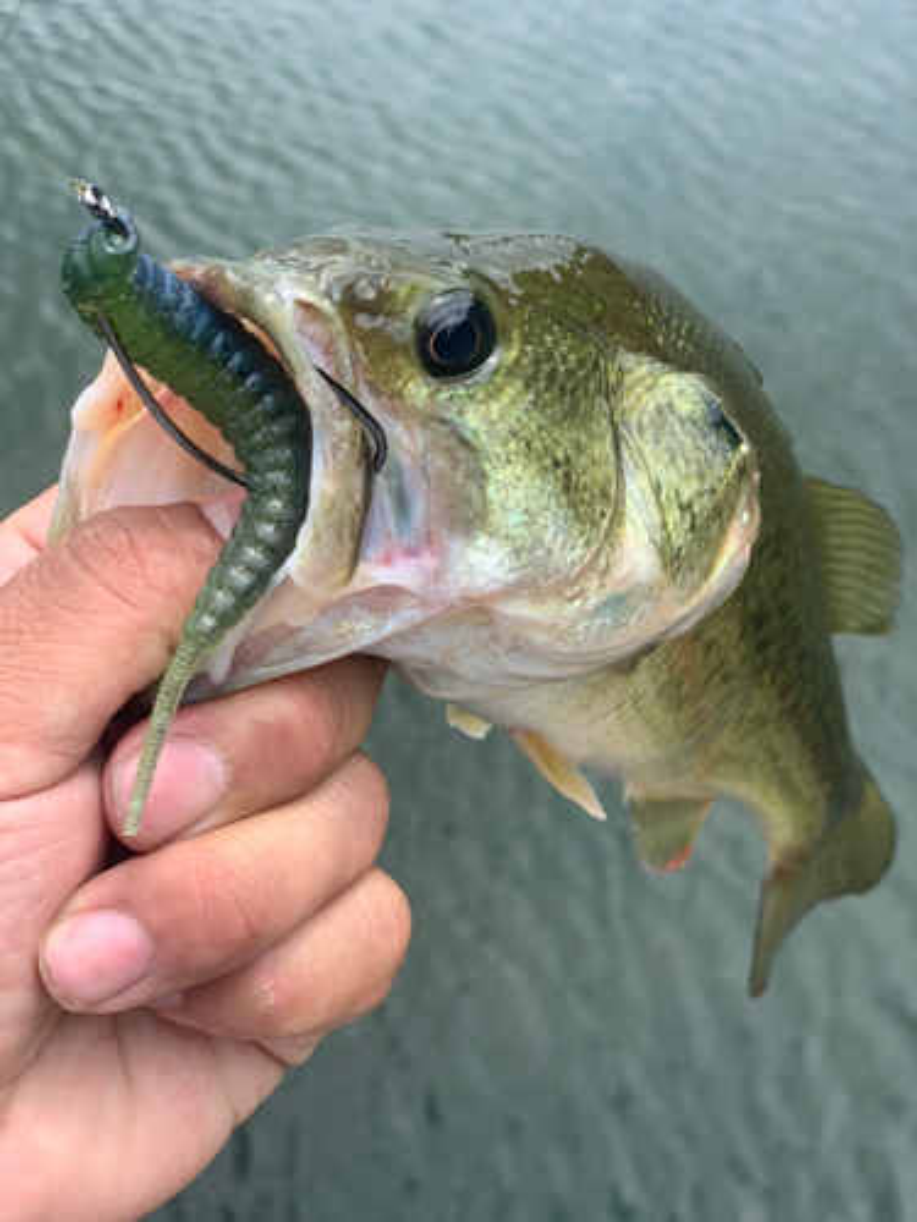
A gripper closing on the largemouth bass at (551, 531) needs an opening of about 7.9 cm.
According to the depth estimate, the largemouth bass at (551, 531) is 20.2 cm from the camera.
